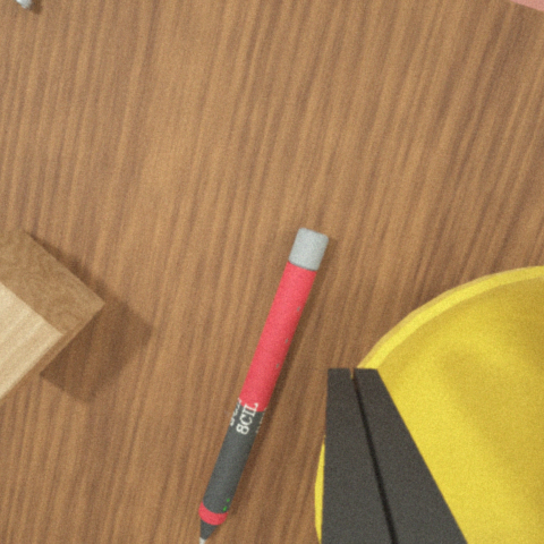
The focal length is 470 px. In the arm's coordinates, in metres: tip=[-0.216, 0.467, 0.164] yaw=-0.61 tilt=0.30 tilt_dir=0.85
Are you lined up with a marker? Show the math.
Marker: pixel (262, 377)
Going straight down, the gripper lands at: (309, 288)
Error right in the image: about -0.018 m
Error up in the image: about -0.031 m
Image right, in the arm's axes = (cos(yaw), sin(yaw)) = (cos(-0.61), sin(-0.61)) = (0.820, -0.573)
Image up, in the arm's axes = (-sin(yaw), cos(yaw)) = (0.573, 0.820)
Move = error right * image right + error up * image up = -0.018 * (0.820, -0.573) + (-0.031) * (0.573, 0.820) = (-0.033, -0.015) m
Target = tip + move = (-0.216, 0.467) + (-0.033, -0.015) = (-0.249, 0.452) m
Distance to move = sqrt((-0.033)^2 + (-0.015)^2) = 0.036 m
Lined up (within 0.02 m)? 0.036 >= 0.02, so no
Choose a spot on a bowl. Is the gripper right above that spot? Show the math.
Bowl: pixel (530, 404)
Going straight down, the gripper lands at: (309, 288)
Error right in the image: about 0.089 m
Error up in the image: about -0.047 m
Image right, in the arm's axes = (cos(yaw), sin(yaw)) = (cos(-0.61), sin(-0.61)) = (0.820, -0.573)
Image up, in the arm's axes = (-sin(yaw), cos(yaw)) = (0.573, 0.820)
Move = error right * image right + error up * image up = 0.089 * (0.820, -0.573) + (-0.047) * (0.573, 0.820) = (0.046, -0.090) m
Target = tip + move = (-0.216, 0.467) + (0.046, -0.090) = (-0.170, 0.377) m
Distance to move = sqrt(0.046^2 + (-0.090)^2) = 0.101 m
Lined up (within 0.02 m)? 0.101 >= 0.02, so no
